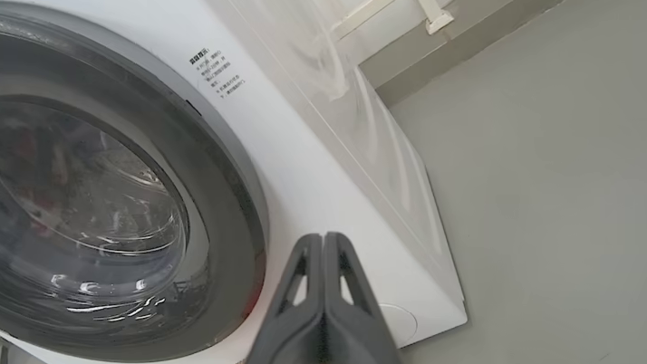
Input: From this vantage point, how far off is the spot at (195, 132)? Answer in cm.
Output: 38.9
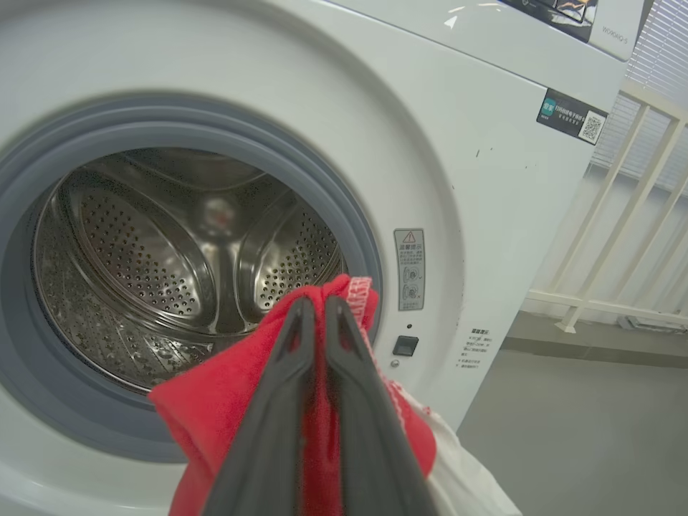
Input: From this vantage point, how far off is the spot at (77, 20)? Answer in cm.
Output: 17.6
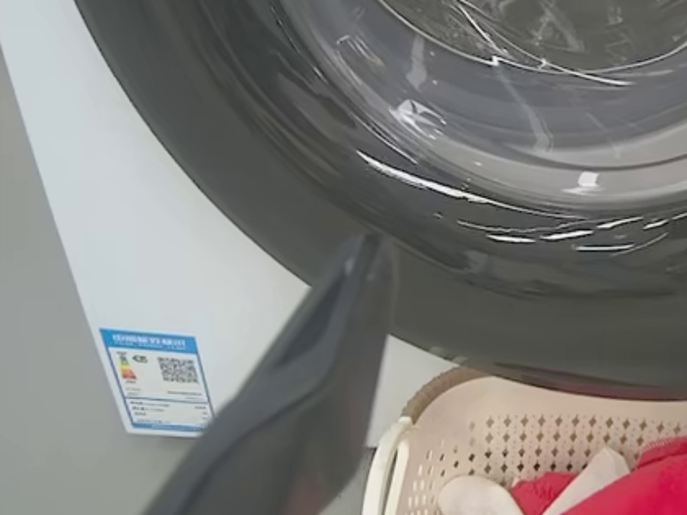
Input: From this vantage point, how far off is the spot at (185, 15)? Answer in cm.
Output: 41.4
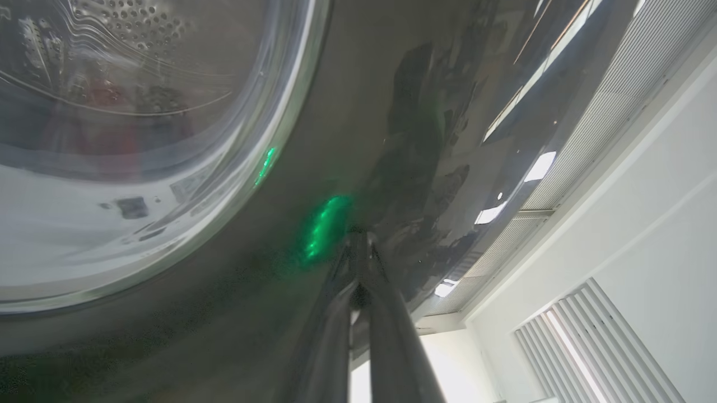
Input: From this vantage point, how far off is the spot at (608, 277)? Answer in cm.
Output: 159.1
